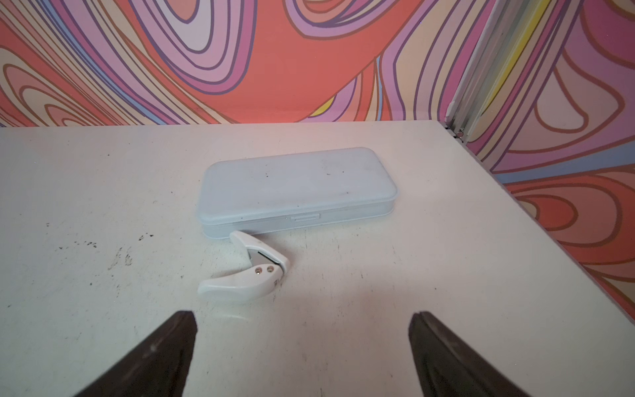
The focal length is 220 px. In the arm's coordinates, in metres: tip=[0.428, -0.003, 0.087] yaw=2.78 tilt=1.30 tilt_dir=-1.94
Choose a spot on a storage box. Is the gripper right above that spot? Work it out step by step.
Storage box: at (274, 193)
Spot straight below the gripper: (307, 372)
Gap right in the image ~ -0.034 m
Gap up in the image ~ 0.129 m
Image right, in the arm's axes = (cos(yaw), sin(yaw)) = (cos(2.78), sin(2.78)) = (-0.935, 0.354)
Image up, in the arm's axes = (-sin(yaw), cos(yaw)) = (-0.354, -0.935)
Move = gap right * image right + gap up * image up = -0.034 * (-0.935, 0.354) + 0.129 * (-0.354, -0.935) = (-0.014, -0.133) m
Goal = tip + move = (0.428, -0.003) + (-0.014, -0.133) = (0.414, -0.136) m
Length of the move = sqrt((-0.014)**2 + (-0.133)**2) = 0.134 m
Lined up (within 0.02 m)? 0.134 >= 0.02, so no
